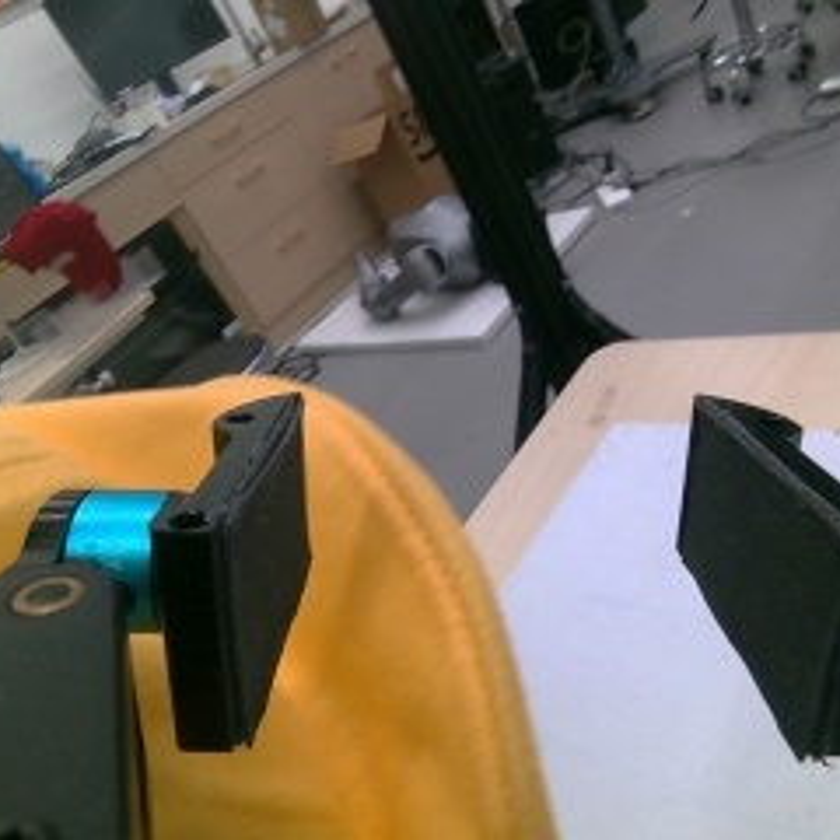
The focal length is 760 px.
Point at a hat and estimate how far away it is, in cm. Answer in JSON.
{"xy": [54, 239], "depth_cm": 137.5}
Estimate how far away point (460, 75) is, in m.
1.122
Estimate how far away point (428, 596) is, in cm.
11.5
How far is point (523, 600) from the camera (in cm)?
37.8
